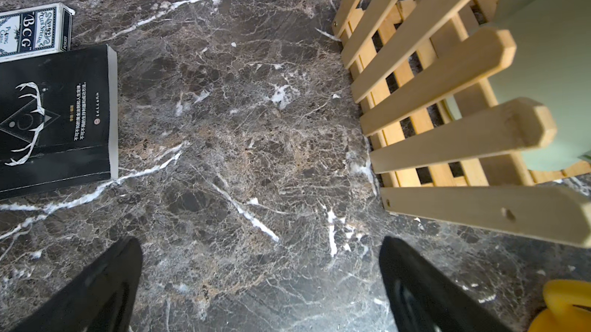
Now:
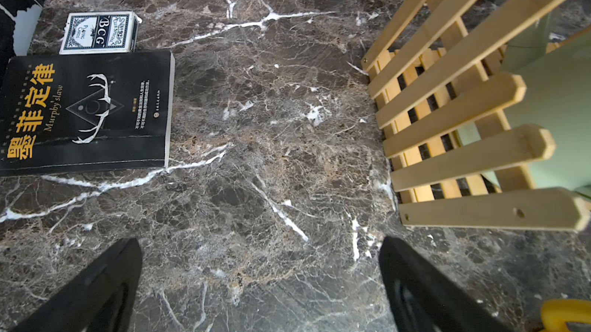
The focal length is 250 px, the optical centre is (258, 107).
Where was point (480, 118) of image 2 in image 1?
[463, 89]
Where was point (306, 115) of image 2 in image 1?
[271, 98]
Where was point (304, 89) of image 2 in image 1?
[266, 68]
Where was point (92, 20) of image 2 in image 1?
[15, 19]
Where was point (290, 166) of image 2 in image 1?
[255, 159]
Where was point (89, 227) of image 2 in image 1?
[38, 254]
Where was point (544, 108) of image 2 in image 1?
[547, 60]
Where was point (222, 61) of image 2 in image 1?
[171, 47]
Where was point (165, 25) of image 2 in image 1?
[103, 13]
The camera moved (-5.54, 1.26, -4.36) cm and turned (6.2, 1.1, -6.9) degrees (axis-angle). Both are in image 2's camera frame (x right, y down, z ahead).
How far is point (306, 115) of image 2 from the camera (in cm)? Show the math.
In image 1: (271, 98)
Lens distortion: small
Corrected for the turn = (271, 98) rotated by (-6.2, -1.1, 6.9) degrees = (266, 126)
Shift in x = 266 − 306 = -40 px
Pixels from centre = 266 − 258 = 8 px
Depth = (focal length × move right − pixels from centre × move ahead) / shift = (250 × (-5.54) − 8 × (-4.36)) / (-40) = (-1385 − (-34.88)) / (-40) = -1350.12 / (-40) = 33.8 cm
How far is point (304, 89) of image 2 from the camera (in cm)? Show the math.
In image 1: (266, 68)
Lens distortion: small
Corrected for the turn = (266, 68) rotated by (-6.2, -1.1, 6.9) degrees = (264, 96)
Shift in x = 264 − 304 = -40 px
Pixels from centre = 264 − 258 = 6 px
Depth = (focal length × move right − pixels from centre × move ahead) / shift = (250 × (-5.54) − 6 × (-4.36)) / (-40) = (-1385 − (-26.16)) / (-40) = -1358.84 / (-40) = 34.0 cm
